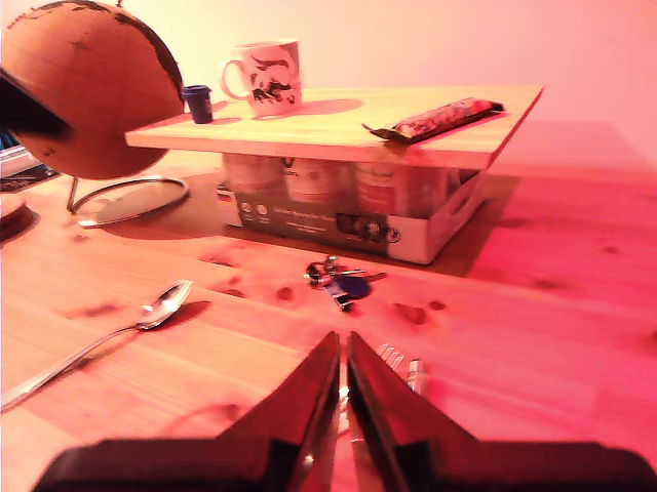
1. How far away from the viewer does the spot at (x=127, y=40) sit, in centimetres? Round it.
63
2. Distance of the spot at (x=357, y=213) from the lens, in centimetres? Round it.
53
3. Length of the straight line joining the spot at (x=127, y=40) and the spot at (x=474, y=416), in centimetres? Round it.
63
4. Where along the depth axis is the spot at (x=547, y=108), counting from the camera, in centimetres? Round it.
73
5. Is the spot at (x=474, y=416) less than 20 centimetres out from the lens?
No.
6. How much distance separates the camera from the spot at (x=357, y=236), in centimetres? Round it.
54
